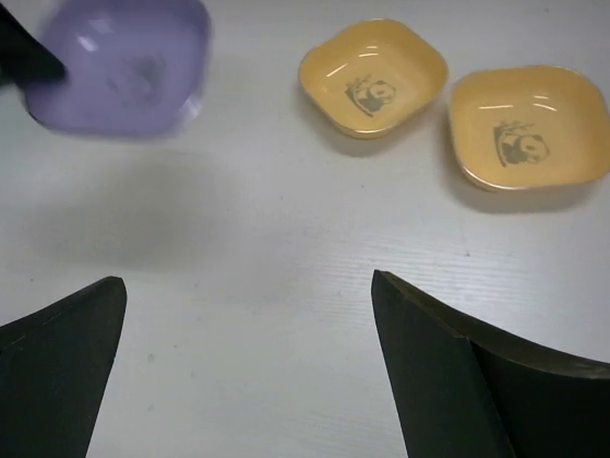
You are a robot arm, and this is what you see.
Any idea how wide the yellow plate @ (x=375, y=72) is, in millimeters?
136
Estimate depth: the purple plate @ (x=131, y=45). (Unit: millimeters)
363
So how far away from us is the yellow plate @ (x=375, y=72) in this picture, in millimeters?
511
